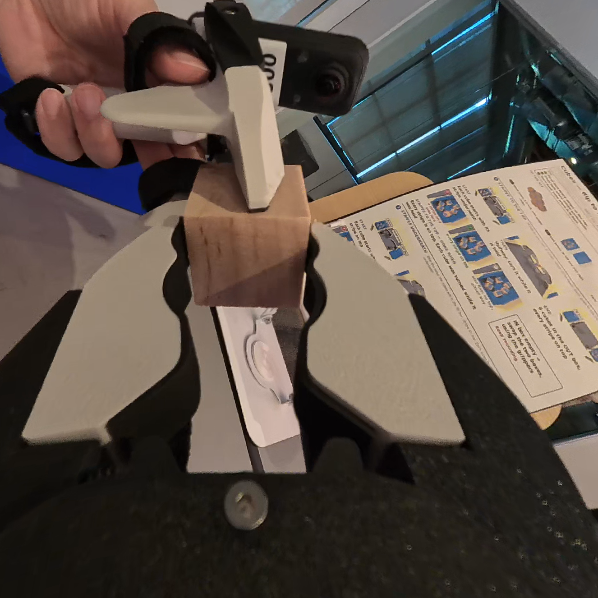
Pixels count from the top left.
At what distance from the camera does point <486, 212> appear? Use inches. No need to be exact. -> Maybe 20 in.
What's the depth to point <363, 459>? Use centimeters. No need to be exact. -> It's 7 cm away.
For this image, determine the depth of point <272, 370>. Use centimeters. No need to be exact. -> 59 cm.
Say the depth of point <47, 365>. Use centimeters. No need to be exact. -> 7 cm or so.
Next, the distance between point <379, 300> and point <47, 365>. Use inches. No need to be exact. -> approx 3 in
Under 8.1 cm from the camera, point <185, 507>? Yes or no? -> yes
